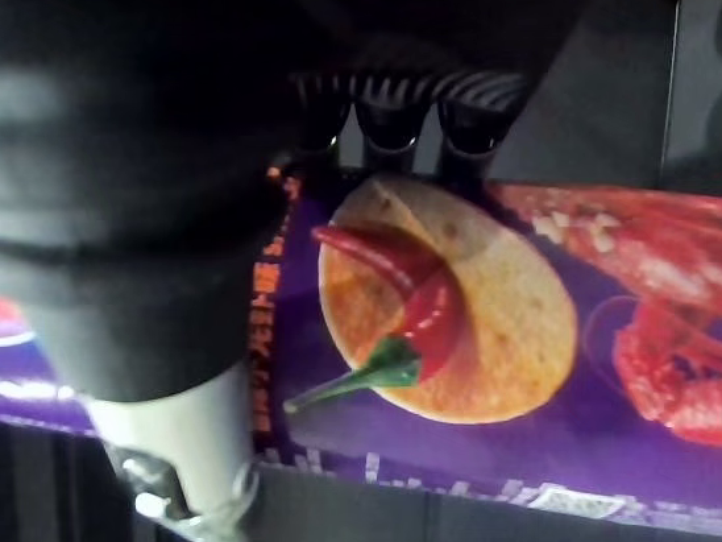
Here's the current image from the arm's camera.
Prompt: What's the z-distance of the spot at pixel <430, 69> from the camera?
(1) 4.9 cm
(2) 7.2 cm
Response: (2)

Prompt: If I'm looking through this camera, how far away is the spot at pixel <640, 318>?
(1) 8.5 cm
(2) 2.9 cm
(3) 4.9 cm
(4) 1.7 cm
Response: (1)

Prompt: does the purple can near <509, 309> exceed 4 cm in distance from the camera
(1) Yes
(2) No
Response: (1)

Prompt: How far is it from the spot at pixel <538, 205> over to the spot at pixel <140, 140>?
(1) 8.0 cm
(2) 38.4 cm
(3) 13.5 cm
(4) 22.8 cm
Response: (1)

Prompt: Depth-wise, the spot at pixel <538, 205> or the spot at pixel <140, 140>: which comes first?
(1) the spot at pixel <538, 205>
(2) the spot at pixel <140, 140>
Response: (2)

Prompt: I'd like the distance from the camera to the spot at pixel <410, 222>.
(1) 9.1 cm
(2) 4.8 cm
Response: (1)

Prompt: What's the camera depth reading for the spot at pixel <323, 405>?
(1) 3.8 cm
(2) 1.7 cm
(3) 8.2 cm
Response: (3)

